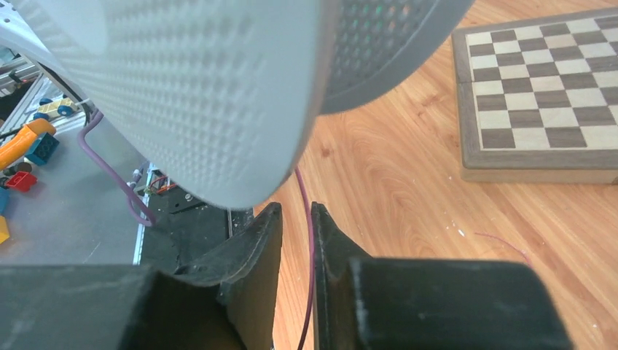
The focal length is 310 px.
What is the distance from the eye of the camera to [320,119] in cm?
48.2

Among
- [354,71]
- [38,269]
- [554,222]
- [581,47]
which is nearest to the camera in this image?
[38,269]

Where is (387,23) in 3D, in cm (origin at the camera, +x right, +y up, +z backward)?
(2.4, 4.4, -9.1)

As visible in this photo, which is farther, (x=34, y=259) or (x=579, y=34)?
(x=34, y=259)

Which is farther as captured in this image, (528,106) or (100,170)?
(100,170)

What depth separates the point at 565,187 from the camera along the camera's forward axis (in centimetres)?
31.3

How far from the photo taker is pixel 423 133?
16.10 inches

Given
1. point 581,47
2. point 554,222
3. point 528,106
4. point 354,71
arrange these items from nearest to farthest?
point 354,71
point 554,222
point 528,106
point 581,47

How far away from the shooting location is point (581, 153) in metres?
0.305

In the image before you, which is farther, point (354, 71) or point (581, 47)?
point (581, 47)

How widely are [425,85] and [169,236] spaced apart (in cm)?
42.1

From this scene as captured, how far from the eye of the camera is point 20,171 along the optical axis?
1.876 ft

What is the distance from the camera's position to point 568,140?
0.318 meters

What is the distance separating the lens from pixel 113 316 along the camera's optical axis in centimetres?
3.1

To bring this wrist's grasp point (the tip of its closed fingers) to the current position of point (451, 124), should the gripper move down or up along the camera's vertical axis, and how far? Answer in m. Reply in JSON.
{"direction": "up", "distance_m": 0.082}

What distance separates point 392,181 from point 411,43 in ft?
0.971

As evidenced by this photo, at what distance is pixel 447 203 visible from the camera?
0.338 meters

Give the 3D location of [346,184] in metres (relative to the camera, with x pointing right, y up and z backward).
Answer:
(0.051, -0.014, -0.391)

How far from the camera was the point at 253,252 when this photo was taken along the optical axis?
3.45 inches

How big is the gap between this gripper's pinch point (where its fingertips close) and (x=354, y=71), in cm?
7.1

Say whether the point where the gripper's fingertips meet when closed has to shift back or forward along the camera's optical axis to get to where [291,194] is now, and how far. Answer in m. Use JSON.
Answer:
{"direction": "forward", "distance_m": 0.255}

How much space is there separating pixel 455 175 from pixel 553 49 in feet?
0.754

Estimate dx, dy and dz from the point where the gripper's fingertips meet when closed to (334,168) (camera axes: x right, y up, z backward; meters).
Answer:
(0.044, 0.024, -0.263)

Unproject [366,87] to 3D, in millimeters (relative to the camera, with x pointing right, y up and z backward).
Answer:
(22, 31, -112)

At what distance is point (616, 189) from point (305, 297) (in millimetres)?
320

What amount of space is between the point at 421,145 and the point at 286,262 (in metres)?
0.221

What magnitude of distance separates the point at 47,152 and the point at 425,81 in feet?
2.367
